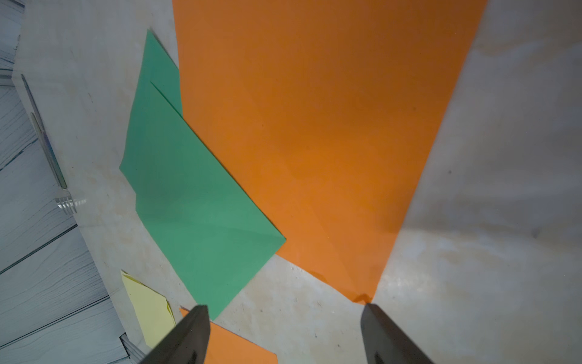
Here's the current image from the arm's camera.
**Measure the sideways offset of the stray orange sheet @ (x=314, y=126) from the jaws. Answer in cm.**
1.6 right

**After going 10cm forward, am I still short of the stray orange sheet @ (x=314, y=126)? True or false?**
false

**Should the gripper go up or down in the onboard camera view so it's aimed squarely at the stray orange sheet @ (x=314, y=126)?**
up

